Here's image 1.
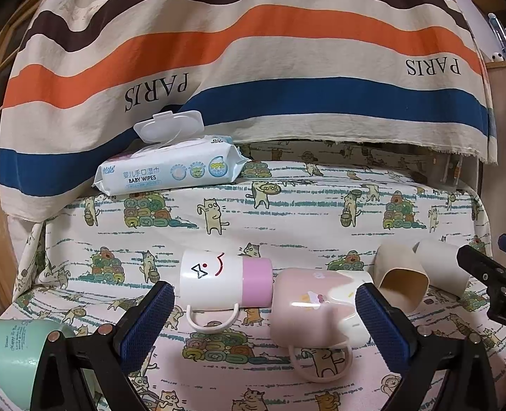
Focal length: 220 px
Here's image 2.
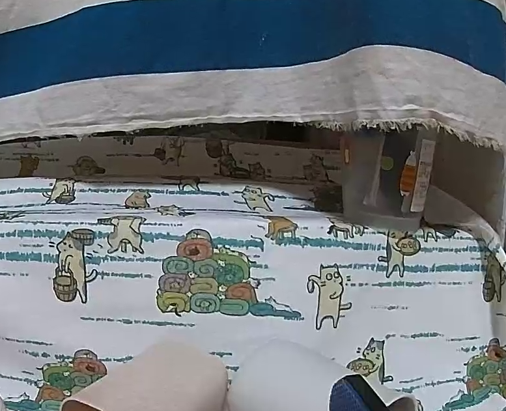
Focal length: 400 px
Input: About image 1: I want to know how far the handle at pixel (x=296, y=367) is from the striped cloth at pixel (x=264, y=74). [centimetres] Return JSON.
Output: {"value_cm": 38.2}
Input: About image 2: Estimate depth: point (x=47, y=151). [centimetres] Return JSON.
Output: {"value_cm": 39.4}
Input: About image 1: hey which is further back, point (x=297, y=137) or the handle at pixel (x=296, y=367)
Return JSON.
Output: {"value": "point (x=297, y=137)"}
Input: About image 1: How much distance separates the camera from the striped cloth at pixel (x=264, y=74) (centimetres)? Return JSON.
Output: {"value_cm": 29.3}
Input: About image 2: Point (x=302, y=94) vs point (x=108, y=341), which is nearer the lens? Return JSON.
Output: {"value": "point (x=108, y=341)"}
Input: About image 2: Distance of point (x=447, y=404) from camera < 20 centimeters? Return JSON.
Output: {"value": false}
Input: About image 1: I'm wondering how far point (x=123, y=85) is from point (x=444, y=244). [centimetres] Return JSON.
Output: {"value_cm": 52.7}
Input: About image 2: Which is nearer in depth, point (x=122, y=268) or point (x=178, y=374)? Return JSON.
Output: {"value": "point (x=178, y=374)"}
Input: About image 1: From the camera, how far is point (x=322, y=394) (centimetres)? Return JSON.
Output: {"value_cm": 12.4}
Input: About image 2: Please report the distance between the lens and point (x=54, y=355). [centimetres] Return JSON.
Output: {"value_cm": 26.1}
